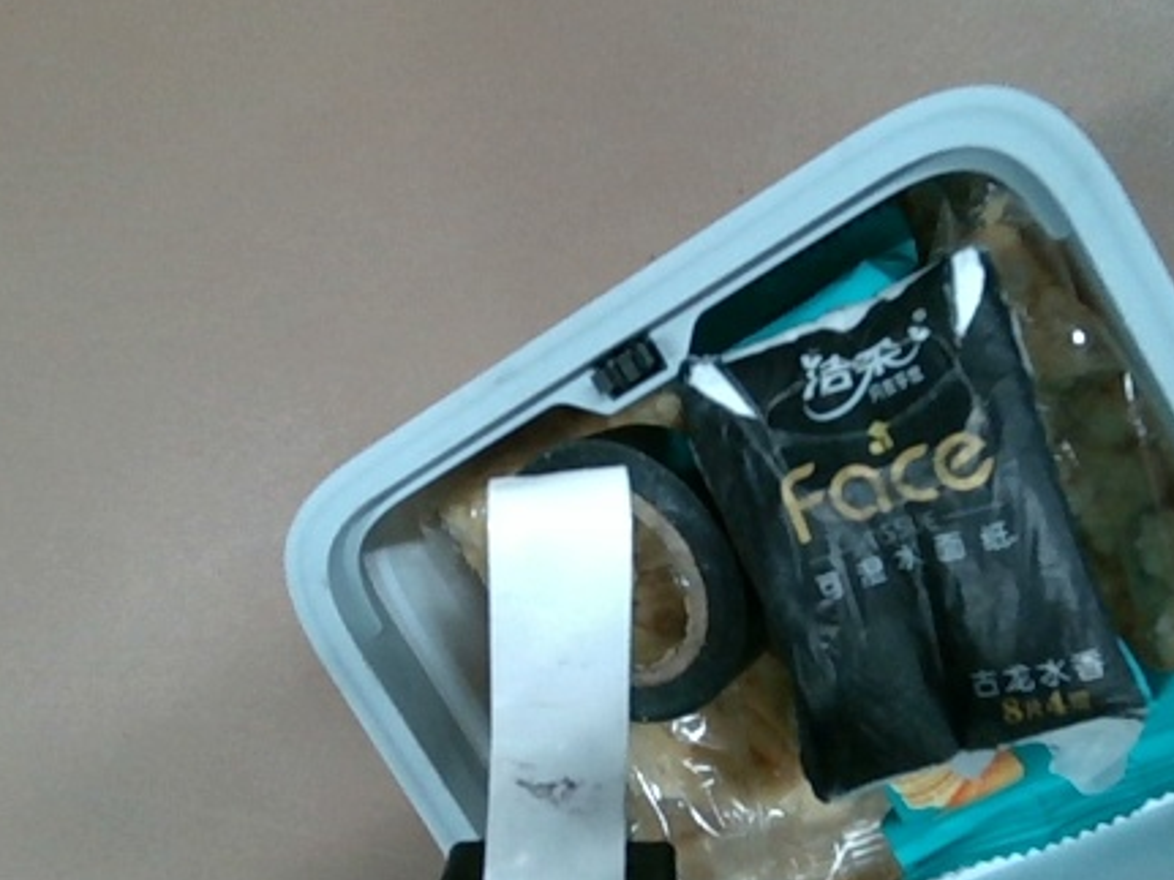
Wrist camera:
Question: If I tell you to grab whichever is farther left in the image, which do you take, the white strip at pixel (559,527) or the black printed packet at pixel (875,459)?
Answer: the white strip

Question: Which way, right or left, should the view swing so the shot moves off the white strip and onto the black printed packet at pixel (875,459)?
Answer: right

